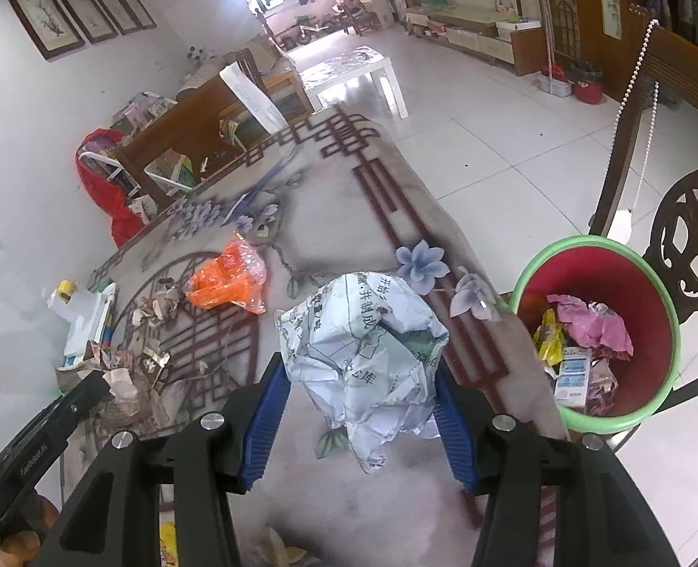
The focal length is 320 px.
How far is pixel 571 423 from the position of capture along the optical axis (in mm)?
228

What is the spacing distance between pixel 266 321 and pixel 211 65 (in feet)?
9.49

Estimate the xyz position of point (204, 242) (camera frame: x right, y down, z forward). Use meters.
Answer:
(-0.249, -0.069, 0.501)

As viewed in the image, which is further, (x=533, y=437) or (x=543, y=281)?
(x=543, y=281)

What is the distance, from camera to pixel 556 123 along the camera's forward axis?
130.6cm

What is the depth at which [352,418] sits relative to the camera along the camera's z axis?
0.10 metres

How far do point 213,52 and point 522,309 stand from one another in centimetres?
367.3

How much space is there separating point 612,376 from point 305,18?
5.56 meters

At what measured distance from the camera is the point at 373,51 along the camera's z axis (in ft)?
5.33

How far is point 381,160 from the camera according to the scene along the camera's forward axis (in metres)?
0.43

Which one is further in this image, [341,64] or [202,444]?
[341,64]

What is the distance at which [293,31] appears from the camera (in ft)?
12.53

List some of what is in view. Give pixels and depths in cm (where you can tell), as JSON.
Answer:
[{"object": "yellow packet", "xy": [168, 550]}, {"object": "crumpled white printed paper ball", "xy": [364, 348], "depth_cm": 9.5}, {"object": "carved wooden chair", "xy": [692, 224]}]

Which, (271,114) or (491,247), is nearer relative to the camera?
(271,114)

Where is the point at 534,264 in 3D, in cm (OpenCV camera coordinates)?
(22.3, -2.3, 33.6)

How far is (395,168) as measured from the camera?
1.356 ft

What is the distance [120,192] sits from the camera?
2.898ft

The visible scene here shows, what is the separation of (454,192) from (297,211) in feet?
3.55
